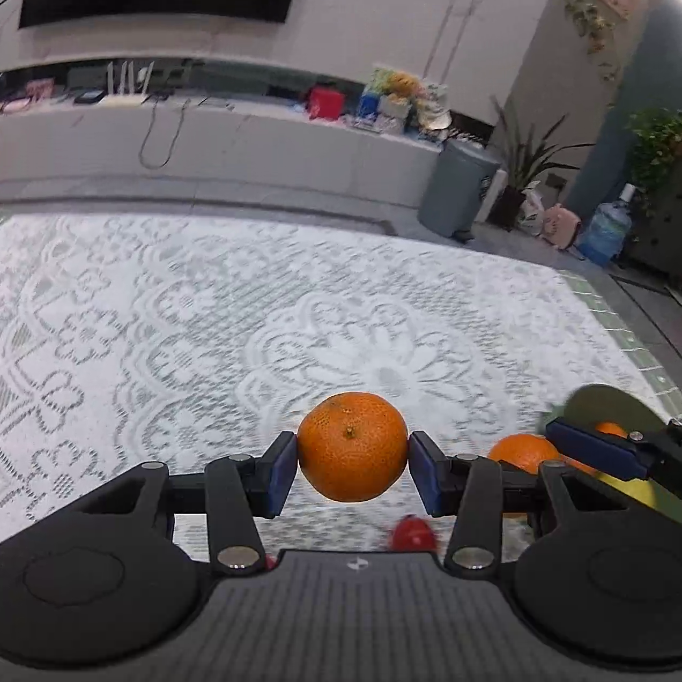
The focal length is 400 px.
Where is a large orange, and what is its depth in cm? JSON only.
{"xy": [353, 441], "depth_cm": 14.3}
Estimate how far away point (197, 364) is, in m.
0.31
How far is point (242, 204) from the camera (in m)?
1.43
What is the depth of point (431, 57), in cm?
152.5
